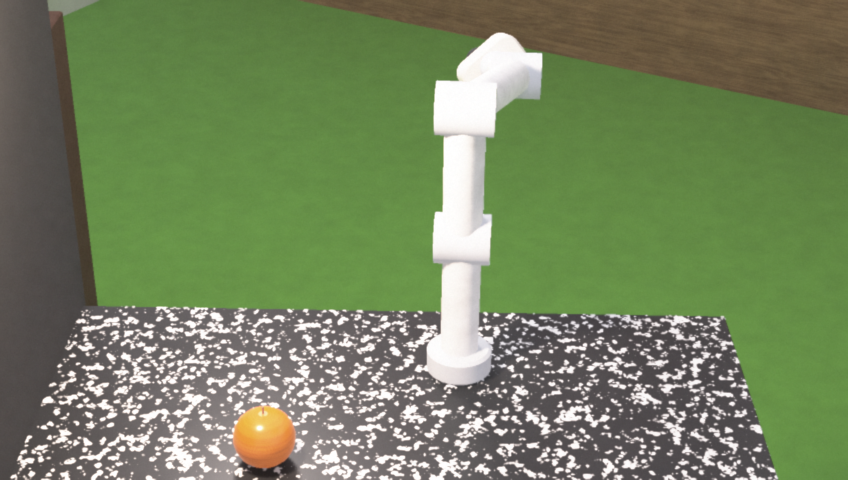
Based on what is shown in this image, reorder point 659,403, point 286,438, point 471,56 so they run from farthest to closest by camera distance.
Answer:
point 471,56 → point 659,403 → point 286,438

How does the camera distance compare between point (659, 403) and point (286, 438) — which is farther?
point (659, 403)

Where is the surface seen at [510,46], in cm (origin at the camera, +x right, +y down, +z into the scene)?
(12.8, -28.7, 206.4)

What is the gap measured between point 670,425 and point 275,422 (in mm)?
498

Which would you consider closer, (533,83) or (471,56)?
(533,83)

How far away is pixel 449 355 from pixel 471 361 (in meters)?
0.031

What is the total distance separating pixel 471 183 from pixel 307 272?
1.980 meters

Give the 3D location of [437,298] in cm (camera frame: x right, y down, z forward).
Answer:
(3.4, 14.8, 351.3)

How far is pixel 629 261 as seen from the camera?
12.100ft

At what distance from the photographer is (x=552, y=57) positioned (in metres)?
4.945

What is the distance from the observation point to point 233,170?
162.60 inches

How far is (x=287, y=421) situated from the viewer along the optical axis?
1.651 meters

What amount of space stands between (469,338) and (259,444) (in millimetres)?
327

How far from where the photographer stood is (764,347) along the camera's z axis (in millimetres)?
3337

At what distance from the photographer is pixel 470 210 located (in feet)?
5.578

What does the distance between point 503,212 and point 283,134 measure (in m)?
0.832

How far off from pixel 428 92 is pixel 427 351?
2.898 metres

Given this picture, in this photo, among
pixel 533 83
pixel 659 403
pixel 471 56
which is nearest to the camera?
pixel 659 403

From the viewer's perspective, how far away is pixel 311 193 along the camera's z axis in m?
4.007

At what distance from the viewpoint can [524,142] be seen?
4325mm

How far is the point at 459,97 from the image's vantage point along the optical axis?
1.611m

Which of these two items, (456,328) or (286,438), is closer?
(286,438)

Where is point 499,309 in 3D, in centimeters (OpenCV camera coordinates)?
(18.8, 17.3, 347.1)
